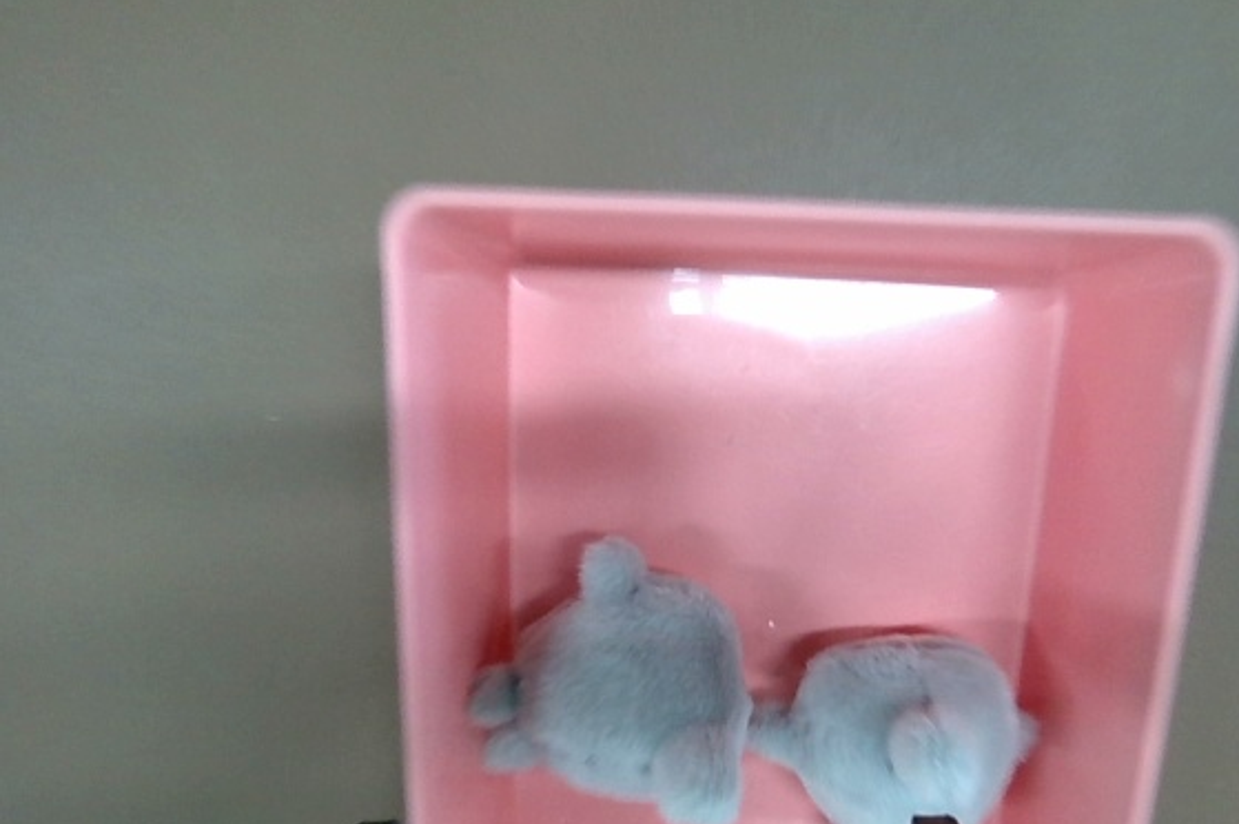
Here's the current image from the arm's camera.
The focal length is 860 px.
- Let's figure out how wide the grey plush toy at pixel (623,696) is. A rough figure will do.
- 9 cm
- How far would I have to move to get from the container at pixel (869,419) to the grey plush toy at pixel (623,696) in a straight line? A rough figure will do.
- 14 cm
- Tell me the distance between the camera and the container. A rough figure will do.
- 34 cm
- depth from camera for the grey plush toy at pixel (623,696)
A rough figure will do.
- 30 cm
